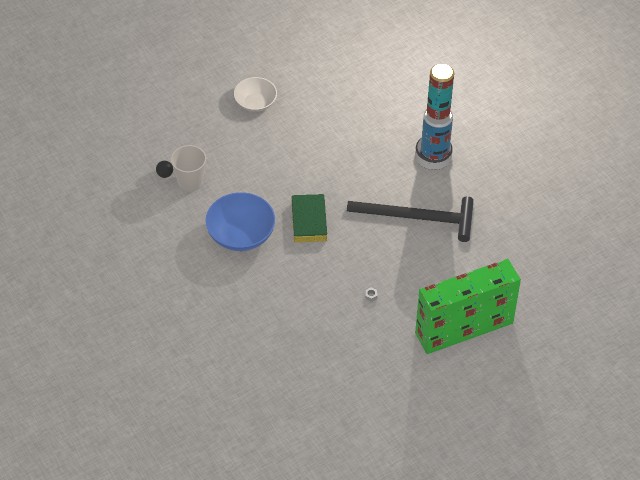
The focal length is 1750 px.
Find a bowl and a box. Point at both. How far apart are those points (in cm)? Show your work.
Bowl: at (240, 221), depth ≈ 393.3 cm
Box: at (467, 306), depth ≈ 364.3 cm
Difference in the image plane ≈ 51.7 cm
Depth difference = 393.3 − 364.3 = 29.0 cm
Straight-line distance = √(difference in the image plane² + depth difference²) = √(51.7² + 29.0²) = 59.3 cm
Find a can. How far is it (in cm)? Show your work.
Location: (436, 136)
Opposite edges: (422, 133), (450, 136)
Span in the image = √((450 − 422)² + (136 − 133)²) = 28 px
Real span ≈ 6.5 cm
Depth = focal length × real span / span in the image = 1750 × 6.5 / 28 = 406.2 cm
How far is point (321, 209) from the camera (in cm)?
392.4
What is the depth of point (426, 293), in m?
3.622
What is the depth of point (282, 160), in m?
4.046
